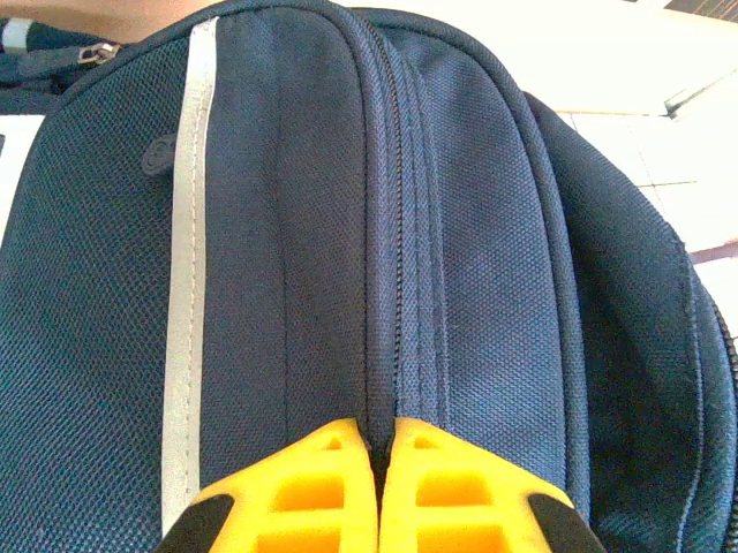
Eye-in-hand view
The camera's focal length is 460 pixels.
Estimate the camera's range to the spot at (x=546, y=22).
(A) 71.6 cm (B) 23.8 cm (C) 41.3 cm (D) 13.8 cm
C

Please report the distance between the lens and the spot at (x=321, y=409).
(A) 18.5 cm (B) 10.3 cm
B

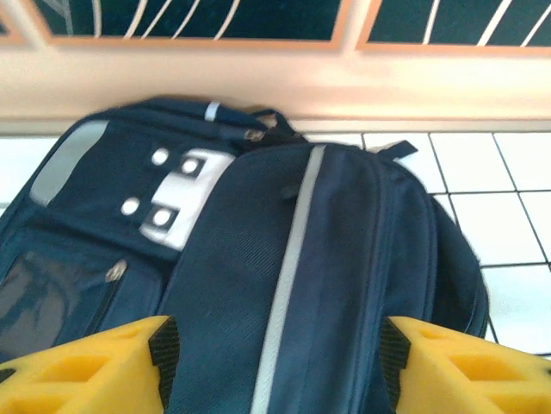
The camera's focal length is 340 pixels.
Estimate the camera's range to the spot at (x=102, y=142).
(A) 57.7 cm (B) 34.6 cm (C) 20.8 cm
B

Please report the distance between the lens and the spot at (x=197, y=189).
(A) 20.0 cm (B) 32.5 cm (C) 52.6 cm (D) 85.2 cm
B

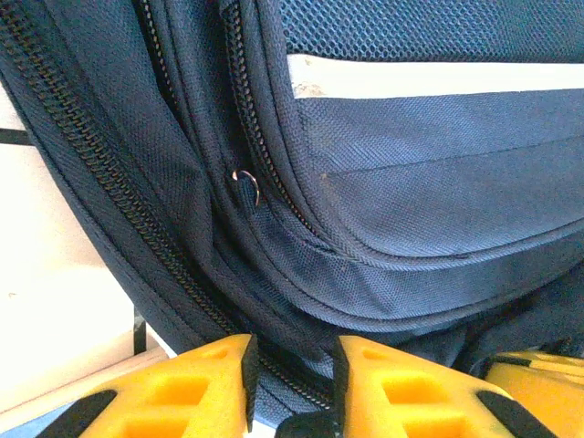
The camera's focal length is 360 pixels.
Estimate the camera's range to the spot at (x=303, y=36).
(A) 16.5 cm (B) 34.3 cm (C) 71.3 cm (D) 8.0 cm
D

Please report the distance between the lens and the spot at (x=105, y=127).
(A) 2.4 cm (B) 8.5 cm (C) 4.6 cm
B

